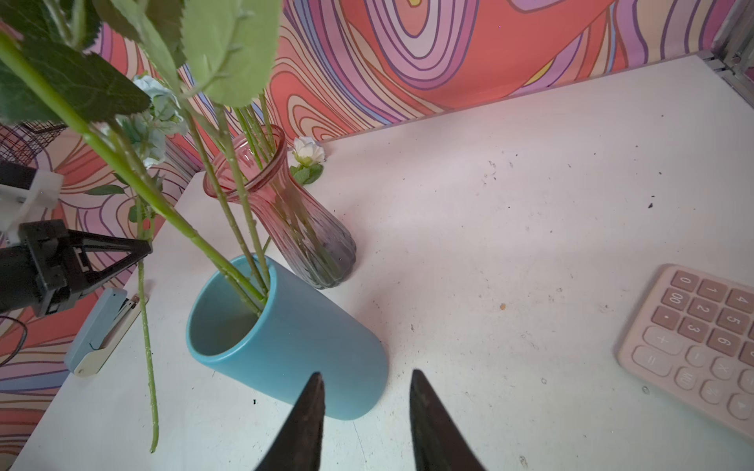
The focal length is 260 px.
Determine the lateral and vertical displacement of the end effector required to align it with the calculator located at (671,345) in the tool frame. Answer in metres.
To center the calculator located at (671,345) on the tool axis, the gripper moves 0.274 metres right and 0.100 metres down.
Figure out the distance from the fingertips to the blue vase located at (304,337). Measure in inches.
About 4.0 inches from the blue vase located at (304,337).
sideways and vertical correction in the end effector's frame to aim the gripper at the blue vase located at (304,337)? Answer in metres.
The in-plane displacement from the gripper axis to the blue vase located at (304,337) amounts to 0.043 metres left and 0.056 metres down.
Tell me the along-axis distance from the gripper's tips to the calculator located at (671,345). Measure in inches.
The calculator located at (671,345) is 4.3 inches ahead.
